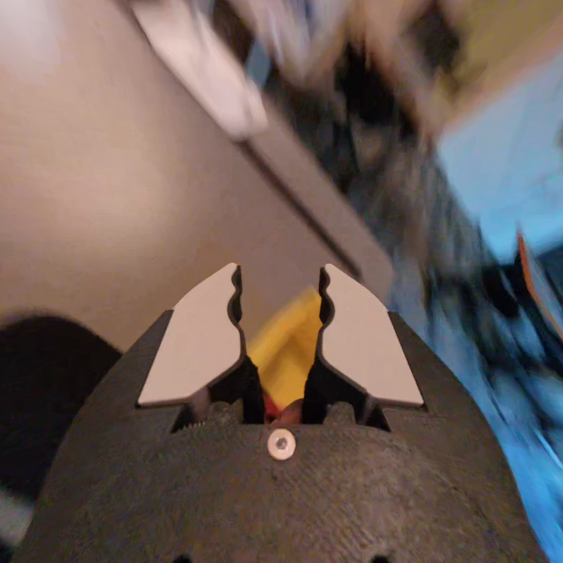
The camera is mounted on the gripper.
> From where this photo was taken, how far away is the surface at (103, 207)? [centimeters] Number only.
32
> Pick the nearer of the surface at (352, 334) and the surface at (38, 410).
surface at (352, 334)
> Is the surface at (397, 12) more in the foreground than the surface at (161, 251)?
No.
